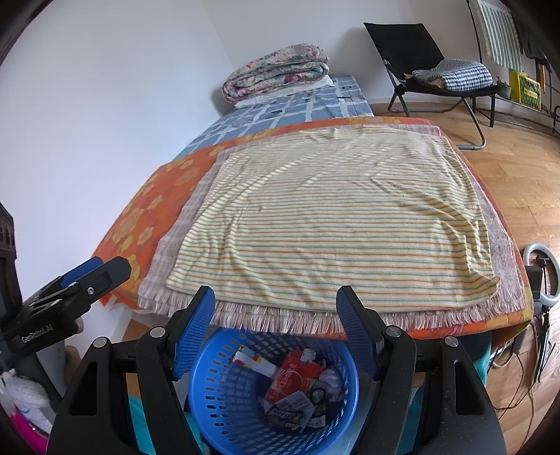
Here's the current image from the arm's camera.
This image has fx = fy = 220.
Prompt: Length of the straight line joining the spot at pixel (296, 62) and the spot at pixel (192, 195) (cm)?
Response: Looks like 111.7 cm.

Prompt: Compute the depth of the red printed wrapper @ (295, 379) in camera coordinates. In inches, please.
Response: Estimated at 14.6 in.

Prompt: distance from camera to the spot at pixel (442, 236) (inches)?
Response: 9.2 in, roughly.

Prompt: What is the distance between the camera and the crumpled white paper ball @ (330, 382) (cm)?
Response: Close to 35.3 cm.

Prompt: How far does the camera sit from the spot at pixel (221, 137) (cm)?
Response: I'd say 94.4 cm.

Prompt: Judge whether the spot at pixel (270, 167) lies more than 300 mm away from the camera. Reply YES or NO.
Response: YES

